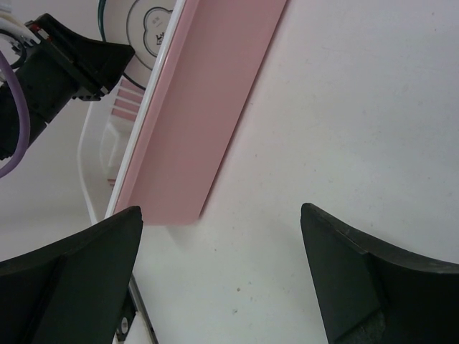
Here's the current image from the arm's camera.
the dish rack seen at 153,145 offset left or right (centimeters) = left: 9
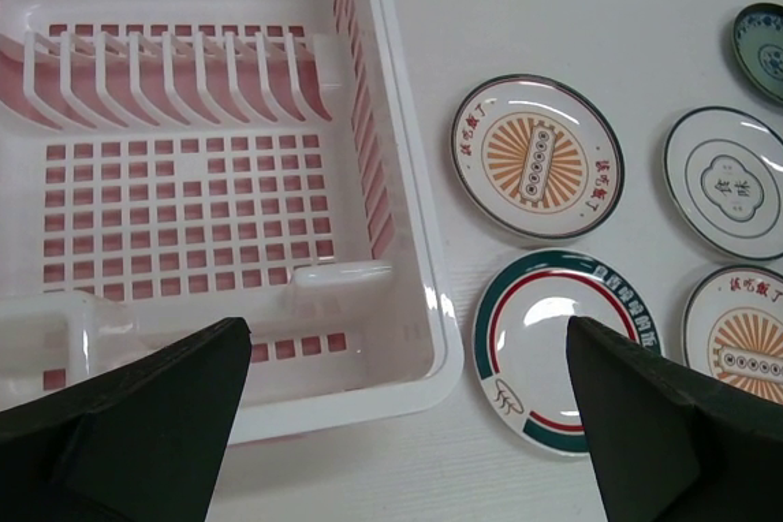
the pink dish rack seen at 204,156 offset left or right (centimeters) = left: 18
